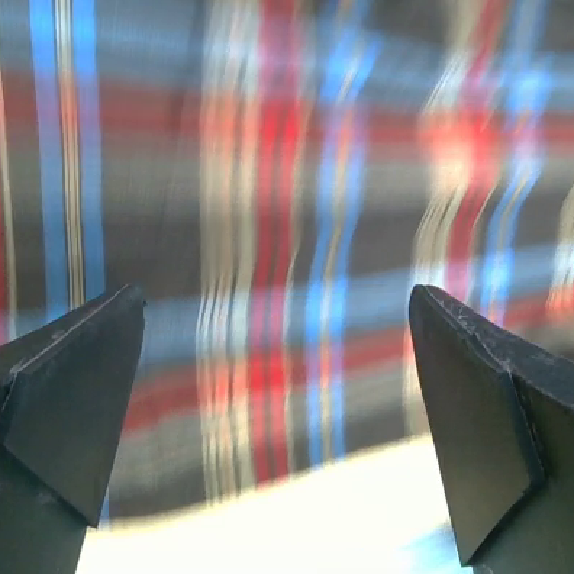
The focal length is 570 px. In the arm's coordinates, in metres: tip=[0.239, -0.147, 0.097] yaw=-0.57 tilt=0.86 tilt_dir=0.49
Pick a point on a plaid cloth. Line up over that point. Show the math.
Plaid cloth: pixel (131, 89)
Spot straight below the gripper: (170, 240)
Gap right in the picture ≈ -0.013 m
Gap up in the picture ≈ 0.059 m
Picture right, in the arm's axes = (cos(yaw), sin(yaw)) = (cos(-0.57), sin(-0.57)) = (0.842, -0.540)
Picture up, in the arm's axes = (-sin(yaw), cos(yaw)) = (0.540, 0.842)
Move = gap right × picture right + gap up × picture up = -0.013 × (0.842, -0.540) + 0.059 × (0.540, 0.842) = (0.021, 0.057) m
Target = tip + move = (0.239, -0.147) + (0.021, 0.057) = (0.260, -0.090) m
Length of the move = √(0.021² + 0.057²) = 0.061 m
Already lined up (within 0.02 m)? 0.061 ≥ 0.02, so no
